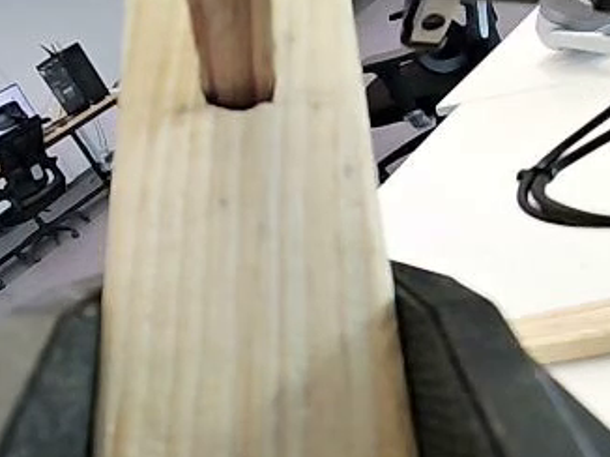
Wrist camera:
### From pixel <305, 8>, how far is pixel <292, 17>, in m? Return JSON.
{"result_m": 0.003}

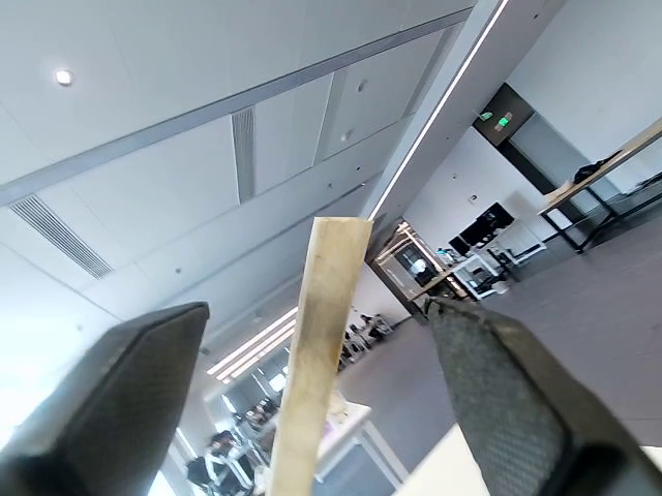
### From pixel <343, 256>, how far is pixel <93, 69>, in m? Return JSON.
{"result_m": 1.681}

